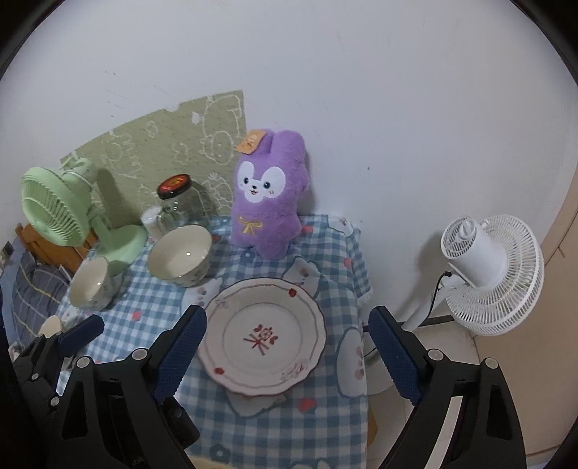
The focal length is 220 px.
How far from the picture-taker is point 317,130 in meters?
0.354

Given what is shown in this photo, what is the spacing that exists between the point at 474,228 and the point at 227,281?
0.455 metres

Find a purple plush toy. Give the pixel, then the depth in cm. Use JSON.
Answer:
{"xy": [266, 202], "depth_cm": 34.5}

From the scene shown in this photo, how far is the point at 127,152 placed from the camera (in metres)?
0.374

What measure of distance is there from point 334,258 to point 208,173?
30.3cm

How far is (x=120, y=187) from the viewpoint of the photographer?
17.32 inches

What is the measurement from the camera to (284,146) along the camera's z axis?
12.83 inches

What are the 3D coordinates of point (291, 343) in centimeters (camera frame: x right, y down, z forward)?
(0.5, 13.1, 28.7)

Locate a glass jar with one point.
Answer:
(181, 206)

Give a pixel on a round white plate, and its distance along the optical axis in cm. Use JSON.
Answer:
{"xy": [262, 336], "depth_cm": 29.9}

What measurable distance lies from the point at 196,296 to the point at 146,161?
31.7 cm

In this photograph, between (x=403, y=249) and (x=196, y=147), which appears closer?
(x=196, y=147)

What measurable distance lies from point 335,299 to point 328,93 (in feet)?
1.103

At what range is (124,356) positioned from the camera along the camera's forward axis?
272 millimetres

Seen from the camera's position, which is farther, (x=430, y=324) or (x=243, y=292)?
(x=430, y=324)

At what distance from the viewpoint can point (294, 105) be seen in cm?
32.3

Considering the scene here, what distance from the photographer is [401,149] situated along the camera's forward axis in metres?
0.362

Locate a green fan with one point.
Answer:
[61,209]

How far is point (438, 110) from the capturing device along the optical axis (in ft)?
0.940

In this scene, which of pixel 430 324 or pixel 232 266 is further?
pixel 430 324

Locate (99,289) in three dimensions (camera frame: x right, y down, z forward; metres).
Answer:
(-0.341, 0.076, 0.292)
